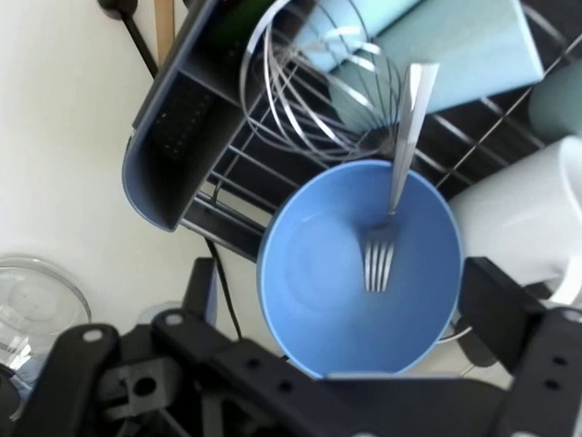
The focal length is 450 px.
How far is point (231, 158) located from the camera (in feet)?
1.39

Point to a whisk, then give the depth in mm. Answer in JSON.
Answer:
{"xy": [313, 89], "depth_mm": 377}

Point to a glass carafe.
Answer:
(17, 300)

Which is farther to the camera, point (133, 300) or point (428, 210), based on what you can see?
point (133, 300)

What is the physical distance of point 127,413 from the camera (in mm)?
109

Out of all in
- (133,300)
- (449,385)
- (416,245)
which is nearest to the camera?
(449,385)

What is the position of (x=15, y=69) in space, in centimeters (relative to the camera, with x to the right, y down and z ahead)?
(-26.0, -14.0, 41.0)

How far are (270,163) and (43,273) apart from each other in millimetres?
310

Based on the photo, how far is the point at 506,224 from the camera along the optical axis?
361 millimetres

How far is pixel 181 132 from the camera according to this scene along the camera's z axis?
40.2 cm

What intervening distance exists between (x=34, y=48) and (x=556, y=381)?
0.46 metres

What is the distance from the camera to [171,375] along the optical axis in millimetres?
111

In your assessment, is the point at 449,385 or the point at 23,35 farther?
the point at 23,35

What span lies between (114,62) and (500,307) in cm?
39.8

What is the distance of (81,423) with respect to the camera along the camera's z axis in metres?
0.08

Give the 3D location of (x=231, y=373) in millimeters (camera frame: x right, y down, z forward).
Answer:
(-12, 30, 87)

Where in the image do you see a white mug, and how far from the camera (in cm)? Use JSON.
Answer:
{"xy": [542, 207], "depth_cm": 33.8}

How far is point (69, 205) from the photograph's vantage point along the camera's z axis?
48.8 centimetres

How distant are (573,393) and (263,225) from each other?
15.44 inches

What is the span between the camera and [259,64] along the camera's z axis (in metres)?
0.29
